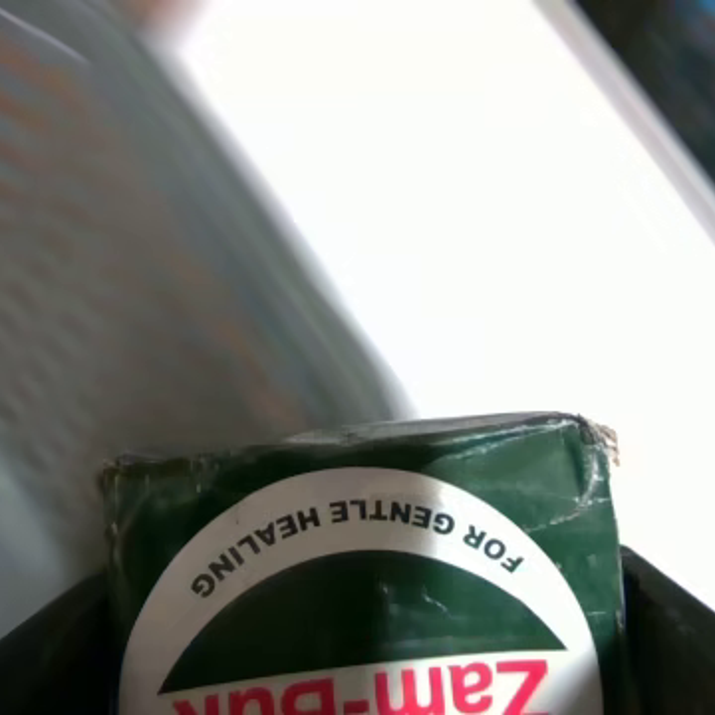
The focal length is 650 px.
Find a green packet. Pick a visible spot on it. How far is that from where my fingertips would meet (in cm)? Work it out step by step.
Where the fingertips would meet: pixel (354, 586), depth ≈ 9.5 cm
Green packet: pixel (364, 569), depth ≈ 7.2 cm
Ahead = object depth − fingertip depth = 7.2 − 9.5 = -2.3 cm
Right of the fingertips ≈ 0.1 cm
Down from the fingertips ≈ -1.0 cm
Distance = √(ahead² + right² + down²) = √((-2.3)² + 0.1² + (-1.0)²) = 2.5 cm
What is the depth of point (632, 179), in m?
0.466
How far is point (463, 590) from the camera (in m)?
0.073
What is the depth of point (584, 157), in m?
0.462
